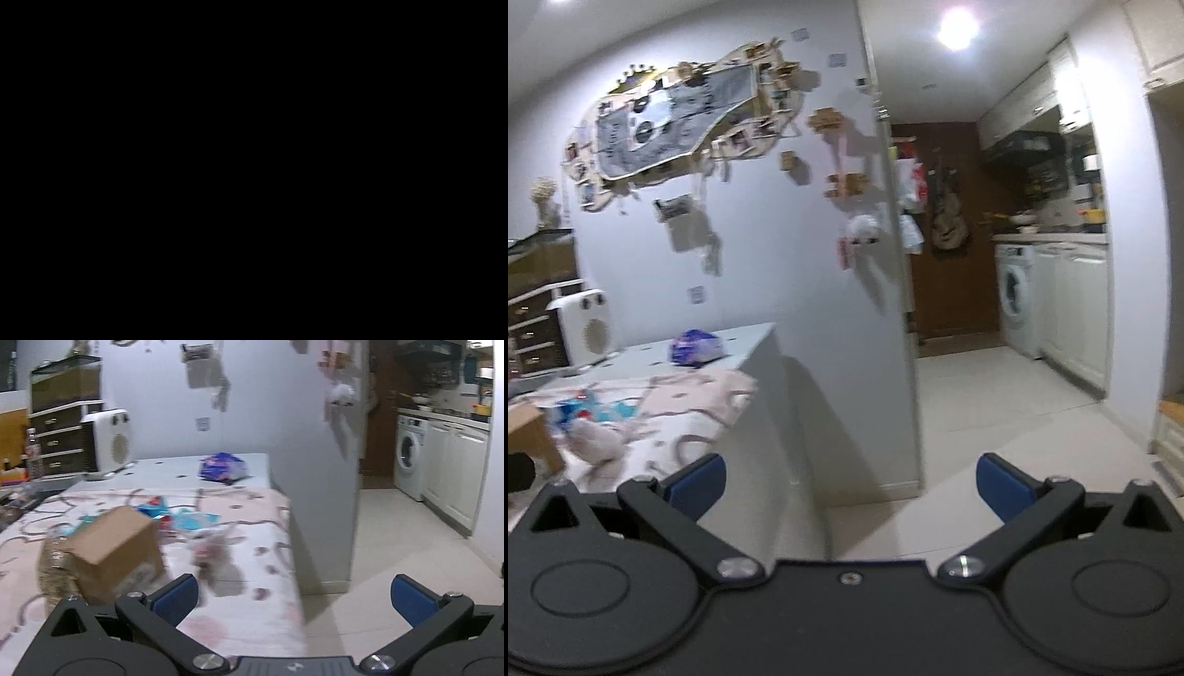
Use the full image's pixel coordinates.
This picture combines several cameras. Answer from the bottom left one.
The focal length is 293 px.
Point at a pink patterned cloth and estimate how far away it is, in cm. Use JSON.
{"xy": [252, 536], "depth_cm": 48.6}
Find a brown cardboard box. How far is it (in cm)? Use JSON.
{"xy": [115, 552], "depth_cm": 27.8}
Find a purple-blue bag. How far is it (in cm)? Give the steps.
Pixel: (222, 467)
Edges: (200, 463), (247, 472)
Size in the image = √((247 − 200)² + (472 − 463)²) = 48 px
True size ≈ 13.9 cm
Distance from the camera = focal length × true size / size in the image = 293 × 13.9 / 48 = 84.8 cm
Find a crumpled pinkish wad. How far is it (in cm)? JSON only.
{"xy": [213, 548], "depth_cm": 45.4}
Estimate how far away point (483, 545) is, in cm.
173.8
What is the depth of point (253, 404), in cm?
113.4
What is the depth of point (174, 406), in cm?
110.4
